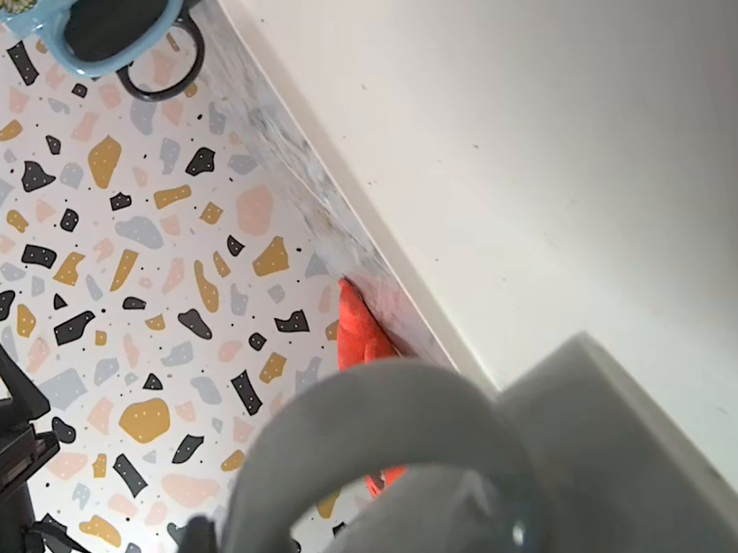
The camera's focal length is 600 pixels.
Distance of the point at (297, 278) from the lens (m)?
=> 0.798 meters
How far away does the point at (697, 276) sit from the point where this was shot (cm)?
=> 14.5 centimeters
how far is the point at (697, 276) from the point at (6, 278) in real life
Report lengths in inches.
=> 30.7 inches
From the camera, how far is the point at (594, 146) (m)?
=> 0.142 meters
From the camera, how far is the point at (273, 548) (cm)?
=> 7.7 centimeters
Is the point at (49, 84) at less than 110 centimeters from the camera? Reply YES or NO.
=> YES
